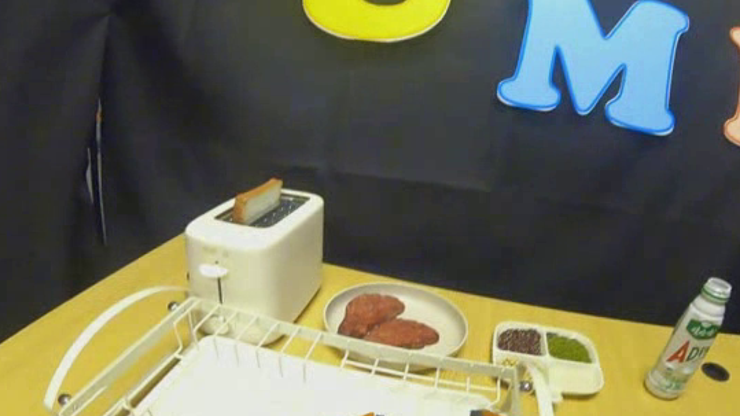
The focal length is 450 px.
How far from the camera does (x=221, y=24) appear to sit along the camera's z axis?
81.2cm

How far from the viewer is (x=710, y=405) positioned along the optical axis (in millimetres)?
437

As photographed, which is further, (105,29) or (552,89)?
(105,29)

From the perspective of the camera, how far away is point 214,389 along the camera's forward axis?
43.2 centimetres

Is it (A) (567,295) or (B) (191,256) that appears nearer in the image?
(B) (191,256)

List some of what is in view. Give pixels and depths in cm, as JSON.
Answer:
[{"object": "white dish rack", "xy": [260, 404], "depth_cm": 42.1}]

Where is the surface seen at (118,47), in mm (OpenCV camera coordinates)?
(-591, -430, 859)

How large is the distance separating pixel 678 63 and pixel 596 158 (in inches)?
11.26

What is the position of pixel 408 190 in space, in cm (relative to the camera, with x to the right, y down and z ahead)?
(7.0, -3.8, 83.2)

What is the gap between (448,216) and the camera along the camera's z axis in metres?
0.831

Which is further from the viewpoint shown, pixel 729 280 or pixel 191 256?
pixel 729 280

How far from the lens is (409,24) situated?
762 millimetres

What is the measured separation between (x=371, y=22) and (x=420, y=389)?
27.68 inches

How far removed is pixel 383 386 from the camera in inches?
18.34

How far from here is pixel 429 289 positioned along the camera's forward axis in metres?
0.733

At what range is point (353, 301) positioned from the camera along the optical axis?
0.639 m

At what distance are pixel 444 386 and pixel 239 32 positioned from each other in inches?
31.53

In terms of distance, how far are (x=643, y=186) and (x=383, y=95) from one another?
20.85 inches
